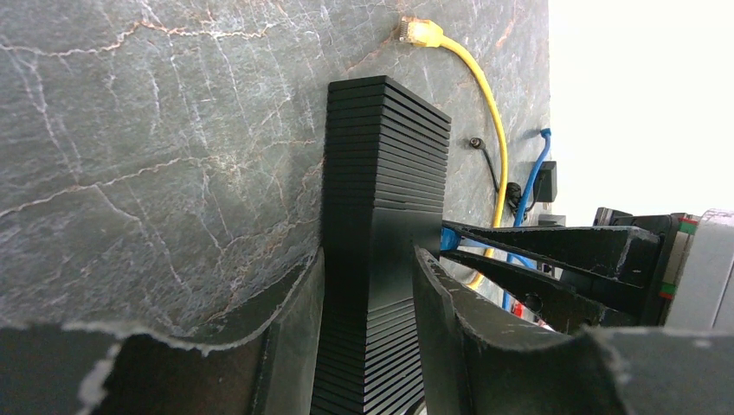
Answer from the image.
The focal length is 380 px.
Q: For this image, determine the depth of the spot at pixel 144,267.
A: About 98 millimetres from the camera.
Q: Estimate the distance from the camera to the spot at pixel 226,122.
A: I'd say 116 millimetres.
Q: Let me check the distance from the spot at pixel 582,188 to the spot at pixel 144,267.
A: Roughly 699 millimetres in a straight line.
Q: In this image, is the spot at pixel 534,132 over 850 millimetres away from the camera? (yes/no)
A: no
Q: The spot at pixel 455,90 from the spot at pixel 534,132, distance?
A: 285 millimetres
Q: Check: the spot at pixel 582,188 nearer than 1200 millimetres to camera? (yes/no)
A: yes
Q: Is the distance from the camera to the spot at pixel 695,150 smaller than the distance from the camera to the spot at pixel 455,90? (yes/no)
A: no
Q: What's the z-distance of the spot at pixel 259,116 from the camera?
A: About 126 millimetres.
